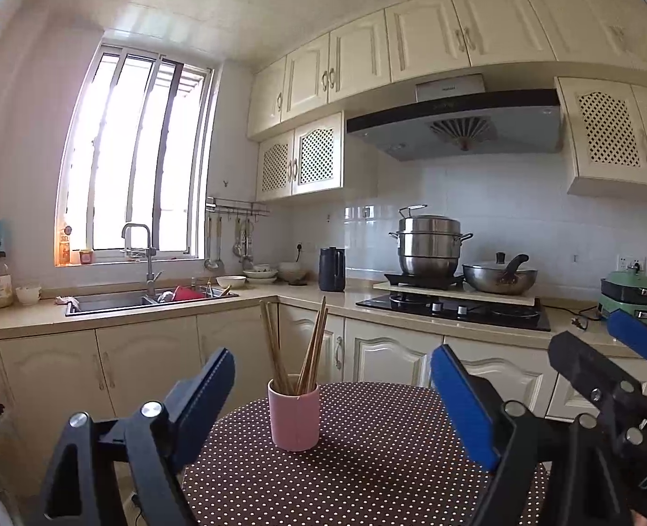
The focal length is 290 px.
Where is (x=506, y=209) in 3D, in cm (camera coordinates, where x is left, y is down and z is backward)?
(-88.9, -26.8, -117.8)

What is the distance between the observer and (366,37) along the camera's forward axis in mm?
1149

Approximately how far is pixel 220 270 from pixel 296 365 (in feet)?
2.684

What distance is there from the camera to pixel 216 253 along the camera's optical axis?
176.8cm

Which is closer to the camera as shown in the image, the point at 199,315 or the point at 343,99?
the point at 199,315

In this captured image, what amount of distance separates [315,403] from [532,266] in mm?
1235

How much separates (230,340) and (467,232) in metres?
1.259

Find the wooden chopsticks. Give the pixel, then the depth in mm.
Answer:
(314, 349), 461 mm

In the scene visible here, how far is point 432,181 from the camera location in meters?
1.437

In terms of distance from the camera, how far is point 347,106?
1361mm

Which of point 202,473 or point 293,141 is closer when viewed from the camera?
point 202,473

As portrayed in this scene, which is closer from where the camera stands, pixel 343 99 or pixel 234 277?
pixel 343 99

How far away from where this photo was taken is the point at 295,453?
0.393m

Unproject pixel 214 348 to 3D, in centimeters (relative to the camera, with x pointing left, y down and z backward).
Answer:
(46.9, 36.2, -113.0)

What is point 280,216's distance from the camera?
83.80 inches

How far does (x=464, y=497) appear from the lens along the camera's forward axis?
25.5 centimetres

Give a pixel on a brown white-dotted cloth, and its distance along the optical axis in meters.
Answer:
(353, 488), 0.308 meters

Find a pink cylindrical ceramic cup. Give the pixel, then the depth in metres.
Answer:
(293,416), 0.390 metres

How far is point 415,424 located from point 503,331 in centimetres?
48.5

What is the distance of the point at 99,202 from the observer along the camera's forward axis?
1240mm

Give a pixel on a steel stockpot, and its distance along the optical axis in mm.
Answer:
(430, 251), 1115 mm
